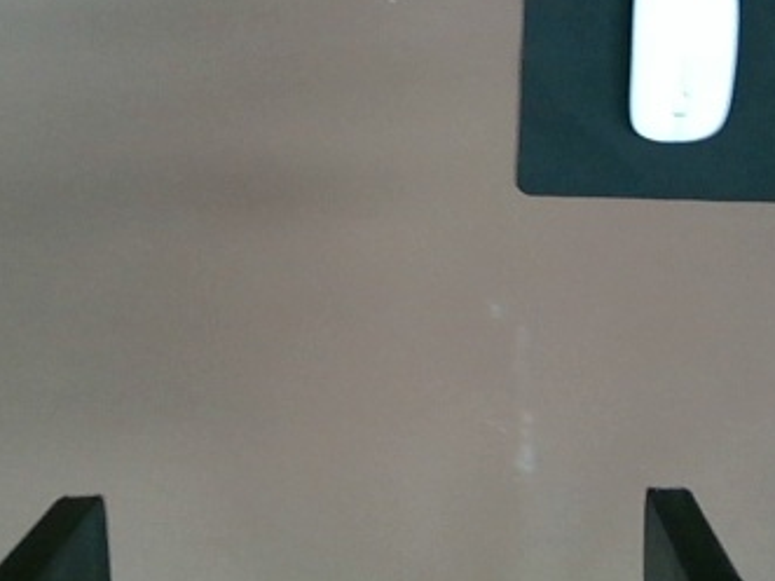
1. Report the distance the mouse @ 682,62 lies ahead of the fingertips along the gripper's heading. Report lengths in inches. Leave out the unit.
15.0
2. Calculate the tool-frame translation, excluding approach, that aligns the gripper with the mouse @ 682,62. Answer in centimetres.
15.4 right; 9.0 up
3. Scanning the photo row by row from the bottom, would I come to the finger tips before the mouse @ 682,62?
yes
